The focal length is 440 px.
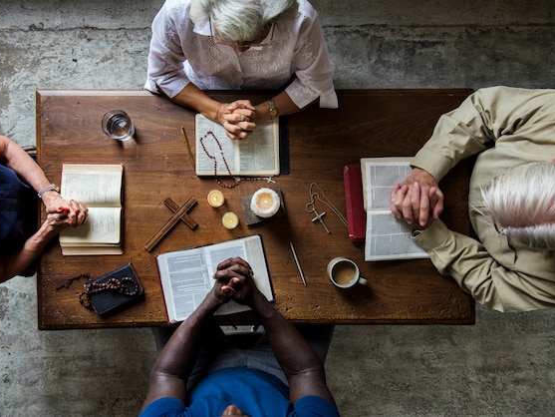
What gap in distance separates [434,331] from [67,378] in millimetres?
2143

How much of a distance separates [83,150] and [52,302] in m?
0.60

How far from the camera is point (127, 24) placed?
2.56 metres

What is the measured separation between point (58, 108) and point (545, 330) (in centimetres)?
283

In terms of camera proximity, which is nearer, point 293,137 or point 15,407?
point 293,137

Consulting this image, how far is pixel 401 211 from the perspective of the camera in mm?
1695

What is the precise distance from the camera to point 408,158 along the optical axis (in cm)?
177

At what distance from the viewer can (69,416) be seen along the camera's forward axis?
8.13 ft

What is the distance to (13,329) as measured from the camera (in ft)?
8.15

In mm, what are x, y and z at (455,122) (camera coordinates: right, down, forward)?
(681, -329, 1697)

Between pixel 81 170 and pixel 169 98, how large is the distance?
45cm

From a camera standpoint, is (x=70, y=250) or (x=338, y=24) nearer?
(x=70, y=250)

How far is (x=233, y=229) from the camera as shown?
67.5 inches

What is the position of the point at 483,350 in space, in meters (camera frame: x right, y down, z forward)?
(1.20, 0.83, 2.60)

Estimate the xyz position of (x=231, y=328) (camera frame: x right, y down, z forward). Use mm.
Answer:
(-258, 673, 2453)

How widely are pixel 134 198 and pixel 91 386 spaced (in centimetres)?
142

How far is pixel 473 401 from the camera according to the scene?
102 inches

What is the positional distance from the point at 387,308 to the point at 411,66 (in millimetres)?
1578

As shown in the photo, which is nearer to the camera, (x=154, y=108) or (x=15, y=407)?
(x=154, y=108)

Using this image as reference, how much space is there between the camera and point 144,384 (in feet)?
8.22

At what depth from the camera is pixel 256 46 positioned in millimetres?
1537
